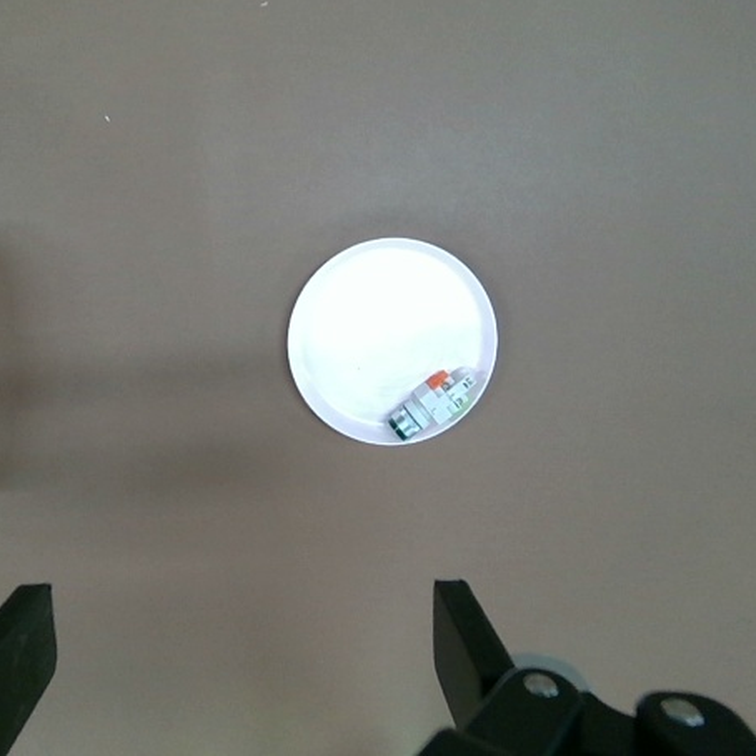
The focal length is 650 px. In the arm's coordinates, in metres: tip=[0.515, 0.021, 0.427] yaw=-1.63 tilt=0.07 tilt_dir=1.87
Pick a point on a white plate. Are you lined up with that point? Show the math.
White plate: pixel (395, 313)
Spot straight below the gripper: (299, 360)
Error right in the picture ≈ 0.087 m
Error up in the picture ≈ 0.040 m
Picture right, in the arm's axes = (cos(yaw), sin(yaw)) = (cos(-1.63), sin(-1.63)) = (-0.059, -0.998)
Picture up, in the arm's axes = (-sin(yaw), cos(yaw)) = (0.998, -0.059)
Move = error right × picture right + error up × picture up = 0.087 × (-0.059, -0.998) + 0.040 × (0.998, -0.059) = (0.035, -0.089) m
Goal = tip + move = (0.515, 0.021) + (0.035, -0.089) = (0.550, -0.068) m
Distance to move = √(0.035² + (-0.089)²) = 0.096 m
Lined up (within 0.02 m)? 0.096 ≥ 0.02, so no
